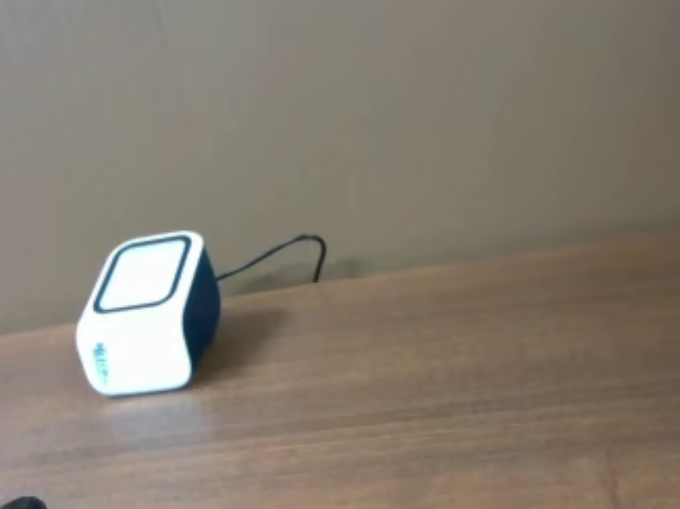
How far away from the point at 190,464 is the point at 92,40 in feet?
1.23

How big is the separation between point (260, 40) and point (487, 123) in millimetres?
204

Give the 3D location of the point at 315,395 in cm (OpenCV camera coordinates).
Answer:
(-1.7, 10.0, 47.3)

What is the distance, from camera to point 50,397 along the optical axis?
56.4 centimetres

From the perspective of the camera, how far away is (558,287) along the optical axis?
20.90 inches

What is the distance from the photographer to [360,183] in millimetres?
616

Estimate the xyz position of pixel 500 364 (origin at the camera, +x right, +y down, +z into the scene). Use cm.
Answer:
(11.0, 7.6, 45.4)

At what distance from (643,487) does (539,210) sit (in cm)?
32.4

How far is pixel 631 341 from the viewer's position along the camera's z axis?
440mm

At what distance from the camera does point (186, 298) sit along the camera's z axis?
20.52 inches

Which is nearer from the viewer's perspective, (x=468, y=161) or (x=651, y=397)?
(x=651, y=397)

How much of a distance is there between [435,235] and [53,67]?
1.213 feet

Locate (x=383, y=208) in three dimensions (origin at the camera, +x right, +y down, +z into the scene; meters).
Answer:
(0.041, -0.042, 0.623)

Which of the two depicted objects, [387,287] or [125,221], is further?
[125,221]

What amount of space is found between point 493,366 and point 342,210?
0.769 ft

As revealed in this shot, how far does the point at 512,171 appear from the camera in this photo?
0.59m

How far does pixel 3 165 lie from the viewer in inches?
25.68

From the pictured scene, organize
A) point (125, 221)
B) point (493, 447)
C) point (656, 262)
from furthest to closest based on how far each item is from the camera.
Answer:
point (125, 221)
point (656, 262)
point (493, 447)

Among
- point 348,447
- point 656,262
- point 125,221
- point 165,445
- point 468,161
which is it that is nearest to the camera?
point 348,447

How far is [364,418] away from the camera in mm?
433

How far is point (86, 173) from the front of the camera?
646 millimetres

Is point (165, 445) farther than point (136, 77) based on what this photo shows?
No

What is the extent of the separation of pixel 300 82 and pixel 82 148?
0.703 ft
